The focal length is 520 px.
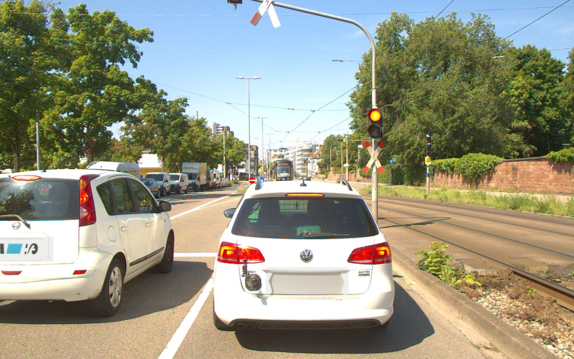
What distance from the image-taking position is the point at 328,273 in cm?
449

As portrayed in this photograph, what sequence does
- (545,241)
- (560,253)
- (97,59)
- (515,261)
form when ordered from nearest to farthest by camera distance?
(515,261) → (560,253) → (545,241) → (97,59)

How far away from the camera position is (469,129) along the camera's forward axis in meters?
50.7

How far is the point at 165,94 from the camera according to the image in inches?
2179

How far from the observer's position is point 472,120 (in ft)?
162

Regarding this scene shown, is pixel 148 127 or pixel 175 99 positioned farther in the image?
pixel 175 99

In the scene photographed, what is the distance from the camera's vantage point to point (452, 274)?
22.7ft

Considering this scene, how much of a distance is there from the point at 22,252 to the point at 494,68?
53723 mm

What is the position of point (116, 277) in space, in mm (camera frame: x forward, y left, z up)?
(5692, 1841, -1001)

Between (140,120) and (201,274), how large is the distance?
40484 millimetres

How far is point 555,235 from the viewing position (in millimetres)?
11254

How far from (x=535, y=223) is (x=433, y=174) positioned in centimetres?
3750

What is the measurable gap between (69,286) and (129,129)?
42.7 m

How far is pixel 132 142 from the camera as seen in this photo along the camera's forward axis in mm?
45800

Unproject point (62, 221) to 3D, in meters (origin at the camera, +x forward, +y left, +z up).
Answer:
(5.28, 2.25, -0.40)

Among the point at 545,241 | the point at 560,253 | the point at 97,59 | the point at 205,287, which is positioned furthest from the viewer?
the point at 97,59

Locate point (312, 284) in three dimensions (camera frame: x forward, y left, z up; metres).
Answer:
(4.57, -0.22, -0.87)

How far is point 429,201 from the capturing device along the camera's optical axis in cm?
2662

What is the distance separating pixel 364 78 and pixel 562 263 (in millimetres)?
50797

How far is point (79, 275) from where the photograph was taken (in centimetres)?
526

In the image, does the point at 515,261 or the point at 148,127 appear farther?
the point at 148,127

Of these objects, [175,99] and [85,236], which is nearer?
[85,236]

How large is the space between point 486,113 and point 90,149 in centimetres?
3670
